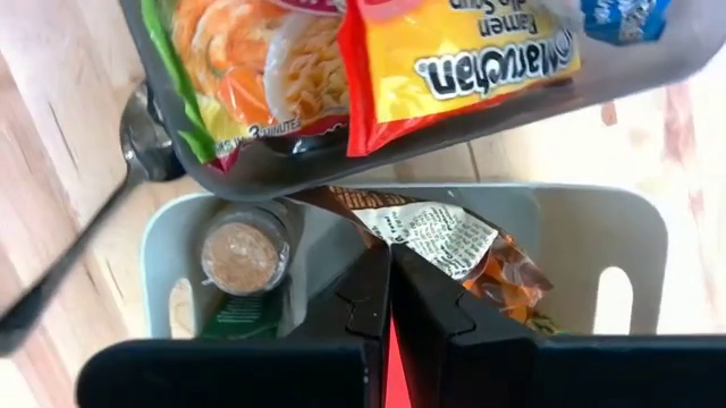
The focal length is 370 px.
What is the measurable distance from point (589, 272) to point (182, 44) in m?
0.193

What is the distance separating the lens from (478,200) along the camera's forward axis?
20.8 cm

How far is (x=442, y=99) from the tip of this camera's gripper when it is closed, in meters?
0.057

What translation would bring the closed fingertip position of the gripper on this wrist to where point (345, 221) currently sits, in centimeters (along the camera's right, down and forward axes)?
(-1.9, -0.7, 10.0)

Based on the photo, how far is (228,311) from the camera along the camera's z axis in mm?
164

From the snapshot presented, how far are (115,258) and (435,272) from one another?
0.201 metres

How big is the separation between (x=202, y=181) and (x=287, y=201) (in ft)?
0.212

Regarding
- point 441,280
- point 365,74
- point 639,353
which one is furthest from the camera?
point 365,74

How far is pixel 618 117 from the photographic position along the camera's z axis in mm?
209

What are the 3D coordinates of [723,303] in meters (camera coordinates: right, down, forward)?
(0.230, 0.065, 0.232)

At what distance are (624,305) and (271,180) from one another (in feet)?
0.762

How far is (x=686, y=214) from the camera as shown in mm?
221

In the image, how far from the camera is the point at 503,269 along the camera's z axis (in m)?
0.151

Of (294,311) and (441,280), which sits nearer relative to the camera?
(441,280)

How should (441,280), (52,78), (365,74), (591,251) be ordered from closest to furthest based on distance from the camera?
(441,280) → (365,74) → (591,251) → (52,78)

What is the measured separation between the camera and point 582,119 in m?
0.208

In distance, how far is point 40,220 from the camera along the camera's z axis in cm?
20.3

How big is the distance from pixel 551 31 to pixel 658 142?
0.374ft

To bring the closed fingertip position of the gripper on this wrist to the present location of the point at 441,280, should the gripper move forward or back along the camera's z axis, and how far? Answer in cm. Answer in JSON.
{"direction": "back", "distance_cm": 2.9}

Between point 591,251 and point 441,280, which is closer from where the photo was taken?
point 441,280

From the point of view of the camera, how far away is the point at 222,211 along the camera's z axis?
15.4 centimetres

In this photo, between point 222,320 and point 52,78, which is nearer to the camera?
point 222,320

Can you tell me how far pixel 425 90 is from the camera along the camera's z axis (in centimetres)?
12.1

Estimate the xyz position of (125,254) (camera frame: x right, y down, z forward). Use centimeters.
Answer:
(-13.4, 3.1, 20.9)

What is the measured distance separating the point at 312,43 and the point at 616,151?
0.615 feet

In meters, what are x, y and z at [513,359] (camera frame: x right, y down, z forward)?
(0.016, 0.017, 0.039)

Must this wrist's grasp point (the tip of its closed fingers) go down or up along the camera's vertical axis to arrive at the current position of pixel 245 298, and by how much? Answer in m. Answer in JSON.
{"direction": "down", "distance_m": 0.028}
